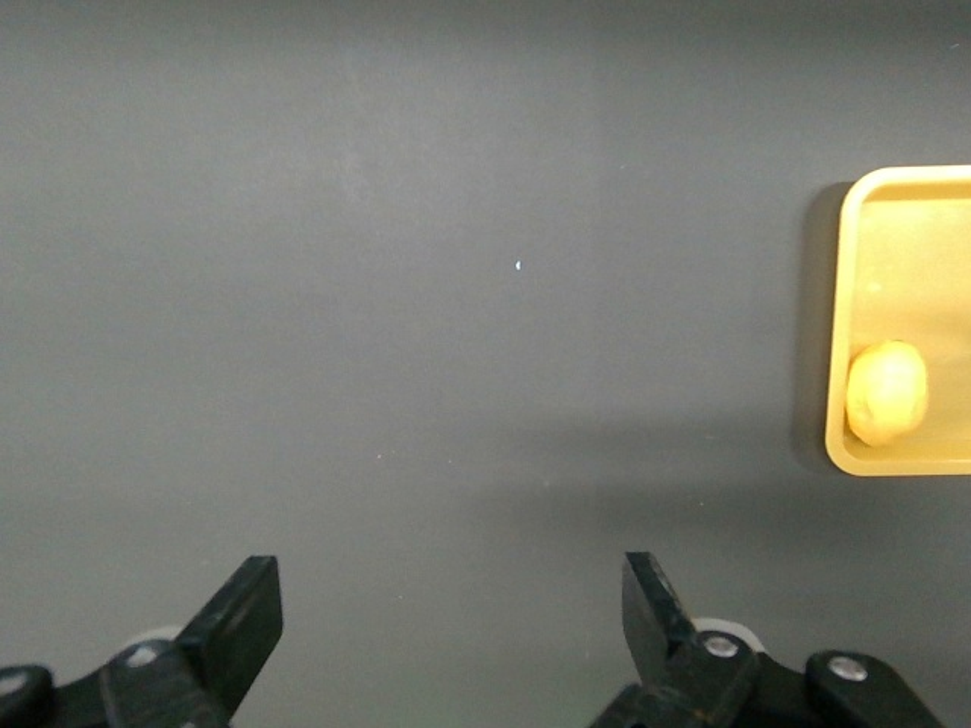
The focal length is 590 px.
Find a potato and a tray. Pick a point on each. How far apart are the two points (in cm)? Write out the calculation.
Potato: at (886, 392), depth: about 47.9 cm
Tray: at (912, 243), depth: about 50.7 cm
Offset in the image plane: about 13.5 cm
Depth offset = 50.7 - 47.9 = 2.8 cm
Straight-line distance = sqrt(offset in the image plane^2 + depth offset^2) = sqrt(13.5^2 + 2.8^2) = 13.8 cm
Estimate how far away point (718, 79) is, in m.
0.494
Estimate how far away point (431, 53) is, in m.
0.497
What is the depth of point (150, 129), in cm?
51.1
